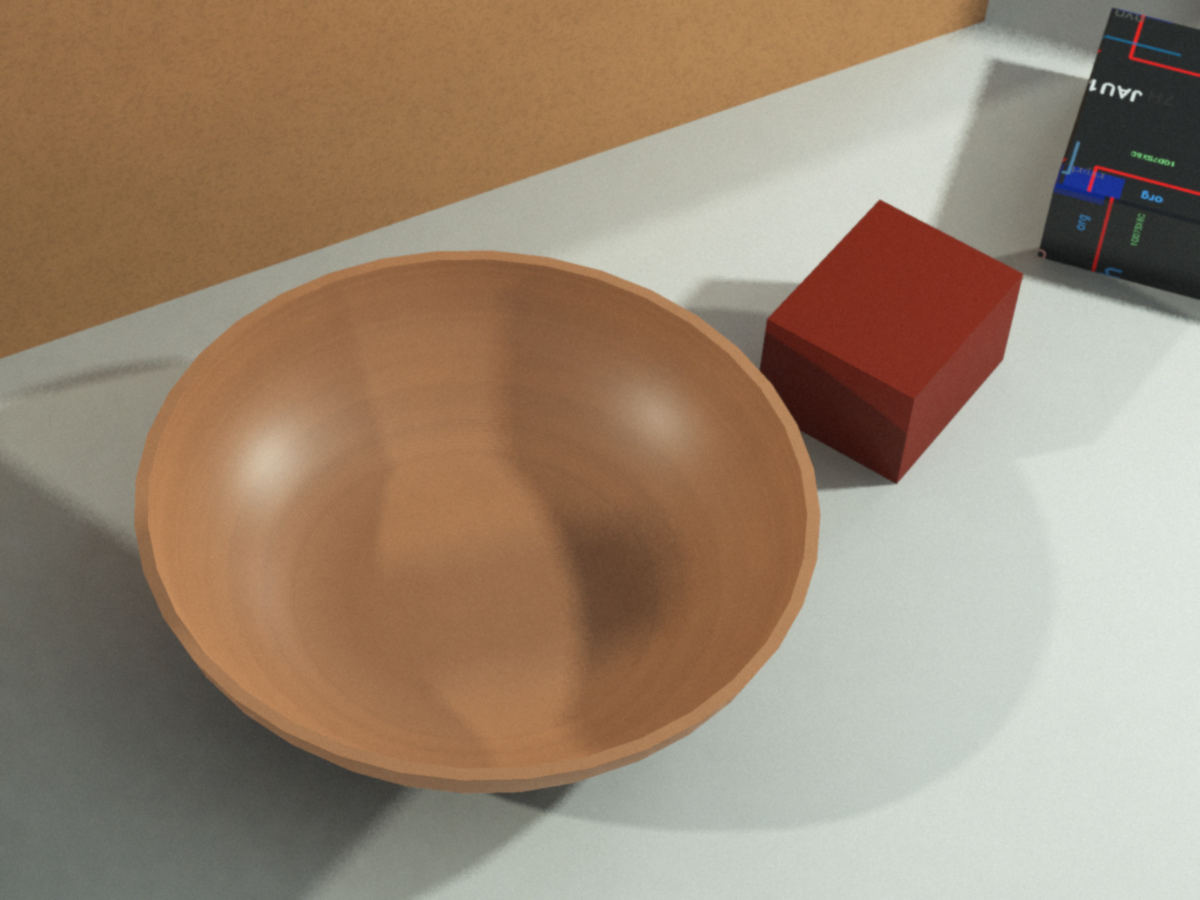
Between the block at 889,338 and the bowl at 476,519, what's the distance?
I'd say 10.8cm.
Pixel 369,794 — depth?
69.2cm from the camera.
Is the gap between the camera and the block at 889,338 smaller than 200cm?
Yes.
Please determine how far apart pixel 1193,723 and pixel 456,295 are.
About 20.0cm.
Need depth of pixel 1193,723 from the camera.
Looks like 71.8cm.
Compared with pixel 324,749, is pixel 456,295 closer to the camera?
No.
